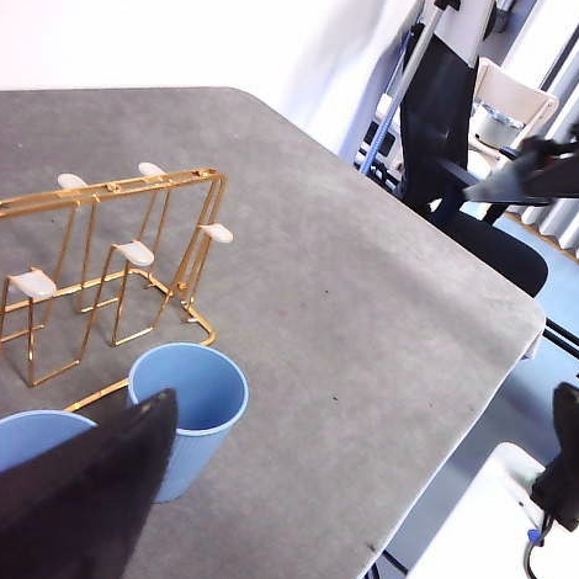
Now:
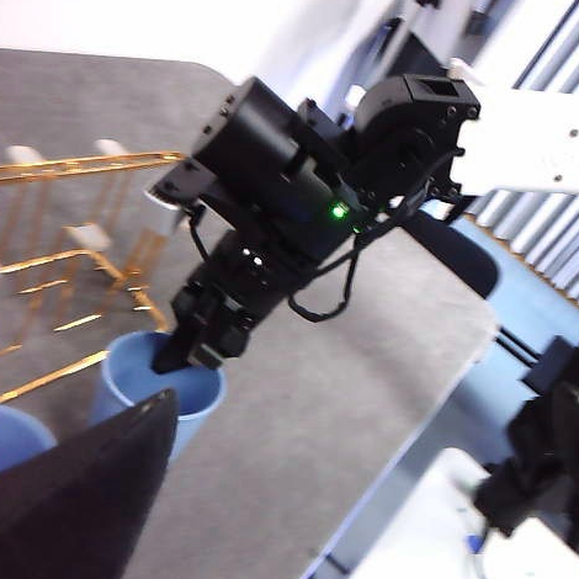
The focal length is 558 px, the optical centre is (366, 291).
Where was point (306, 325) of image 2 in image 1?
[350, 328]
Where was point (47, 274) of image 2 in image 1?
[101, 293]
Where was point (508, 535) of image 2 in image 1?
[569, 528]
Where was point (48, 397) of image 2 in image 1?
[111, 407]
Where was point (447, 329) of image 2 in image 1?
[493, 324]
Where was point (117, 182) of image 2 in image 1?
[159, 203]
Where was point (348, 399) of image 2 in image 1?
[396, 398]
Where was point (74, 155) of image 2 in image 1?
[116, 179]
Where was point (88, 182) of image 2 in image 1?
[132, 206]
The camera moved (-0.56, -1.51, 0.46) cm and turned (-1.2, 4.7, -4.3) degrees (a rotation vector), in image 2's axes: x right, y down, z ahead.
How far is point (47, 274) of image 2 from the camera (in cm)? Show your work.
Same point in image 1: (101, 293)
Lens distortion: small
Corrected for the turn = (101, 293) rotated by (1.2, -4.7, 4.3) degrees = (43, 259)
Shift in y = 259 − 274 = -15 px
Pixels from centre = 259 − 291 = -32 px
Depth = (focal length × move down − pixels from centre × move ahead) / shift = (558 × (-1.51) − (-32) × 0.46) / (-15) = (-842.58 − (-14.72)) / (-15) = -827.86 / (-15) = 55.2 cm
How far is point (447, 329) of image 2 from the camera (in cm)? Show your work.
Same point in image 1: (493, 324)
Lens distortion: small
Corrected for the turn = (493, 324) rotated by (1.2, -4.7, 4.3) degrees = (443, 319)
Shift in y = 319 − 329 = -10 px
Pixels from centre = 319 − 291 = 28 px
Depth = (focal length × move down − pixels from centre × move ahead) / shift = (558 × (-1.51) − 28 × 0.46) / (-10) = (-842.58 − 12.88) / (-10) = -855.46 / (-10) = 85.5 cm
